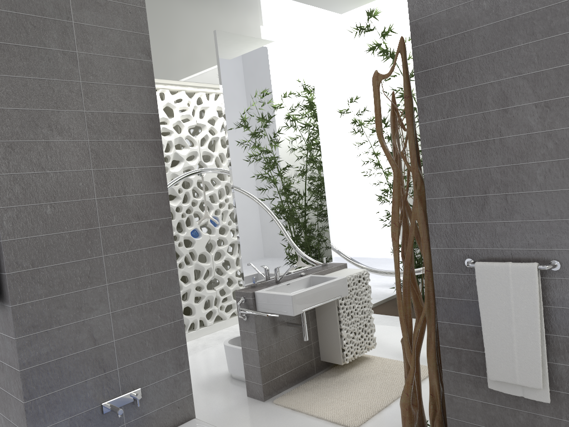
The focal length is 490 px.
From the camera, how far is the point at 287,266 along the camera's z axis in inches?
165

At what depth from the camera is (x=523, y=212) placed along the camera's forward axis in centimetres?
230

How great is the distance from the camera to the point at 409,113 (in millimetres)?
2794

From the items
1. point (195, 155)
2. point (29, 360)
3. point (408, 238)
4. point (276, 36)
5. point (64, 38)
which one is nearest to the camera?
point (29, 360)

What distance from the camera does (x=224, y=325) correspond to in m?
6.50

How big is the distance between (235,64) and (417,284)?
217 centimetres

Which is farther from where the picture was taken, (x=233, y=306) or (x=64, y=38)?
(x=233, y=306)

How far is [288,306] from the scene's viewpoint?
349cm

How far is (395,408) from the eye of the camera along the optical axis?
3426 mm

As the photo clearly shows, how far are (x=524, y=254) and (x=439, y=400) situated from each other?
1.06 meters

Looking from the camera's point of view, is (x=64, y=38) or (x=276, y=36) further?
(x=276, y=36)

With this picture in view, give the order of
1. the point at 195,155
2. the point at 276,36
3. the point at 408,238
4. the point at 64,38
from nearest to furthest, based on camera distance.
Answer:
1. the point at 64,38
2. the point at 408,238
3. the point at 195,155
4. the point at 276,36

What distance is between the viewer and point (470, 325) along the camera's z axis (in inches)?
100

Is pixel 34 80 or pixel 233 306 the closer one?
pixel 34 80

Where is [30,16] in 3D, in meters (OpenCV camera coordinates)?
(-1.08, -0.84, 2.09)

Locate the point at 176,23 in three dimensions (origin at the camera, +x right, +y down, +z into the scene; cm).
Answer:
(-124, -219, 569)

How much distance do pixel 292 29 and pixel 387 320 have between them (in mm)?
7519

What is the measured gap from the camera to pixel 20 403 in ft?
6.70

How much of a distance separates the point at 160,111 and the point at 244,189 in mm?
2605

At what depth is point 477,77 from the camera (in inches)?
93.6

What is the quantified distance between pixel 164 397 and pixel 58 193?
1.13m

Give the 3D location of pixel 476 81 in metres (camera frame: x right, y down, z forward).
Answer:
(0.93, -0.64, 2.38)

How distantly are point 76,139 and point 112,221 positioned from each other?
400mm
